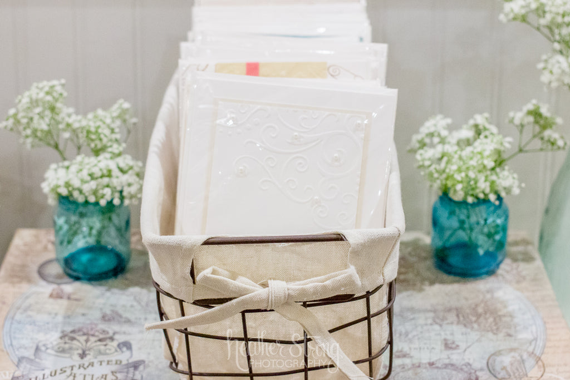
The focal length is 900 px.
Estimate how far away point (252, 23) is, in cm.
77.0
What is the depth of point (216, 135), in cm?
68.6
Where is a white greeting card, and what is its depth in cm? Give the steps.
Location: (283, 156)
Opposite edges: (180, 166), (388, 148)
Apparent size = √((388 − 180)² + (166 − 148)²) = 209 px
Physical size ≈ 15.9 cm
Depth = focal length × physical size ÷ apparent size = 900 × 15.9 ÷ 209 = 68.5 cm
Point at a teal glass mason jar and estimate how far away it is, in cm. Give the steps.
Location: (92, 238)
Opposite edges: (64, 196), (116, 276)
Apparent size = √((116 − 64)² + (276 − 196)²) = 95 px
Physical size ≈ 8.4 cm
Depth = focal length × physical size ÷ apparent size = 900 × 8.4 ÷ 95 = 79.6 cm
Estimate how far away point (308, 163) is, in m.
0.681
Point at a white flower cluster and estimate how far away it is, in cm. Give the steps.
Location: (479, 153)
Opposite edges: (419, 168), (559, 135)
Apparent size = √((559 − 419)² + (168 − 135)²) = 144 px
Physical size ≈ 12.4 cm
Depth = focal length × physical size ÷ apparent size = 900 × 12.4 ÷ 144 = 77.5 cm
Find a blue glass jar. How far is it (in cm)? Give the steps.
Location: (469, 236)
Opposite edges: (468, 277), (469, 203)
Apparent size = √((469 − 468)² + (277 − 203)²) = 74 px
Physical size ≈ 6.6 cm
Depth = focal length × physical size ÷ apparent size = 900 × 6.6 ÷ 74 = 80.3 cm
